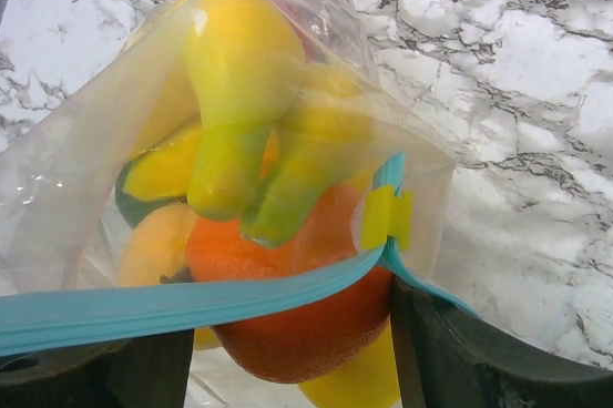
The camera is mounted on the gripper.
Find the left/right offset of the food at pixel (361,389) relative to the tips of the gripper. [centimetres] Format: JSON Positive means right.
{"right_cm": 2.3}
